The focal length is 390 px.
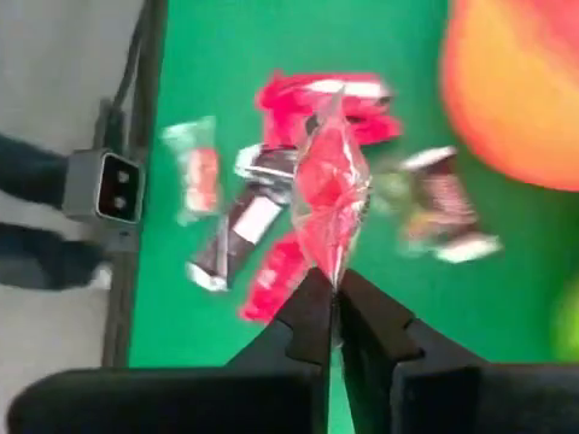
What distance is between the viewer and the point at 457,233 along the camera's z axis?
0.249 meters

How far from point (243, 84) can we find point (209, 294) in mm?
156

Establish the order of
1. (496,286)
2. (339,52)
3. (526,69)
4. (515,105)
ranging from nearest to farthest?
(526,69) < (515,105) < (496,286) < (339,52)

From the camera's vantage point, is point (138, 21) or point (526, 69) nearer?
point (526, 69)

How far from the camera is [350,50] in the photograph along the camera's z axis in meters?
0.286

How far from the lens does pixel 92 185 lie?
245 mm

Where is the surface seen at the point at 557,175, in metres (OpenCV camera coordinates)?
(0.128, -0.020, 0.183)

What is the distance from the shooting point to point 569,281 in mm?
237

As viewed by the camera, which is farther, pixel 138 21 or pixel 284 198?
pixel 138 21

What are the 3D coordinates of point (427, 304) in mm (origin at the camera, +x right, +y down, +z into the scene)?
(89, 56, 250)

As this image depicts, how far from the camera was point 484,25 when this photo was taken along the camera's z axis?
153mm

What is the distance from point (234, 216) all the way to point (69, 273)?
136 mm

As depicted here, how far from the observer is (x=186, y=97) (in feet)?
0.992

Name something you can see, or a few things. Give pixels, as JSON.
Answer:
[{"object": "crinkly red-wrapped sweet", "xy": [328, 181]}]

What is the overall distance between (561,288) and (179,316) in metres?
0.250

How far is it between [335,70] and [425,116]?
2.85 inches

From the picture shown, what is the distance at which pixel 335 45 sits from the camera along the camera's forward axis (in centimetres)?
28.9

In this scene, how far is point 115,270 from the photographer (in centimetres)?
28.8
